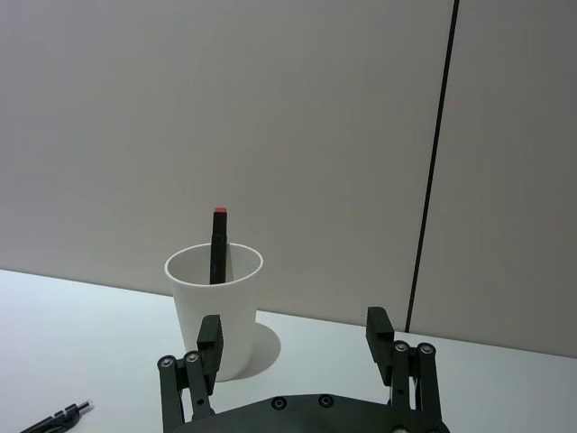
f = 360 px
please estimate depth for the spot at column 462, row 92
Answer in cm. Leave out the unit. Answer: 31.5
is the spot at column 132, row 400 nearer to camera compared to the spot at column 312, row 232 Answer: Yes.
What distance separates the spot at column 138, row 339 from the camera? Answer in cm. Leave out the unit. Answer: 39.0
Order the spot at column 80, row 215 and the spot at column 520, row 198 by distance to the camera: which is closest? Answer: spot at column 520, row 198
From the camera, how far is the spot at column 273, row 35? Answer in cm. Leave out the unit. Answer: 33.9
